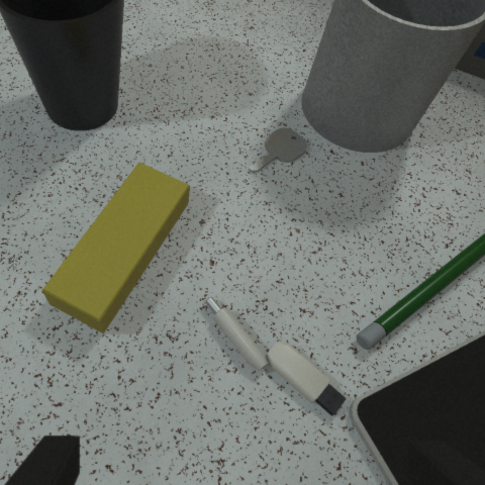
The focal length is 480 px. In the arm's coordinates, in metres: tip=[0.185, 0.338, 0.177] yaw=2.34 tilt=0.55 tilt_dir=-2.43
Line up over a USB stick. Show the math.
USB stick: at (304, 377)
Where the gripper would land: (207, 481)
Error right in the image ≈ 0.053 m
Error up in the image ≈ 0.052 m
Image right, in the arm's axes = (cos(yaw), sin(yaw)) = (cos(2.34), sin(2.34)) = (-0.696, 0.718)
Image up, in the arm's axes = (-sin(yaw), cos(yaw)) = (-0.718, -0.696)
Move = error right · image right + error up · image up = 0.053 · (-0.696, 0.718) + 0.052 · (-0.718, -0.696) = (-0.074, 0.002) m
Goal = tip + move = (0.185, 0.338) + (-0.074, 0.002) = (0.111, 0.340) m
Length of the move = √((-0.074)² + 0.002²) = 0.074 m
Lined up before the move (within 0.02 m)? 0.074 ≥ 0.02, so no
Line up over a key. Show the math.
Key: at (281, 148)
Where the gripper would land: (207, 481)
Error right in the image ≈ 0.057 m
Error up in the image ≈ 0.221 m
Image right, in the arm's axes = (cos(yaw), sin(yaw)) = (cos(2.34), sin(2.34)) = (-0.696, 0.718)
Image up, in the arm's axes = (-sin(yaw), cos(yaw)) = (-0.718, -0.696)
Move = error right · image right + error up · image up = 0.057 · (-0.696, 0.718) + 0.221 · (-0.718, -0.696) = (-0.198, -0.113) m
Goal = tip + move = (0.185, 0.338) + (-0.198, -0.113) = (-0.013, 0.225) m
Length of the move = √((-0.198)² + (-0.113)²) = 0.228 m
Lined up before the move (within 0.02 m)? 0.228 ≥ 0.02, so no
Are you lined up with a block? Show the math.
Block: at (117, 248)
Where the gripper would land: (207, 481)
Error right in the image ≈ -0.055 m
Error up in the image ≈ 0.121 m
Image right, in the arm's axes = (cos(yaw), sin(yaw)) = (cos(2.34), sin(2.34)) = (-0.696, 0.718)
Image up, in the arm's axes = (-sin(yaw), cos(yaw)) = (-0.718, -0.696)
Move = error right · image right + error up · image up = -0.055 · (-0.696, 0.718) + 0.121 · (-0.718, -0.696) = (-0.049, -0.124) m
Goal = tip + move = (0.185, 0.338) + (-0.049, -0.124) = (0.136, 0.214) m
Length of the move = √((-0.049)² + (-0.124)²) = 0.133 m
Lined up (within 0.02 m)? 0.133 ≥ 0.02, so no
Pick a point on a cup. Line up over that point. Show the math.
Cup: at (70, 56)
Where the gripper would land: (207, 481)
Error right in the image ≈ -0.087 m
Error up in the image ≈ 0.223 m
Image right, in the arm's axes = (cos(yaw), sin(yaw)) = (cos(2.34), sin(2.34)) = (-0.696, 0.718)
Image up, in the arm's axes = (-sin(yaw), cos(yaw)) = (-0.718, -0.696)
Move = error right · image right + error up · image up = -0.087 · (-0.696, 0.718) + 0.223 · (-0.718, -0.696) = (-0.100, -0.218) m
Goal = tip + move = (0.185, 0.338) + (-0.100, -0.218) = (0.085, 0.120) m
Length of the move = √((-0.100)² + (-0.218)²) = 0.240 m
Lined up before the move (within 0.02 m)? 0.240 ≥ 0.02, so no
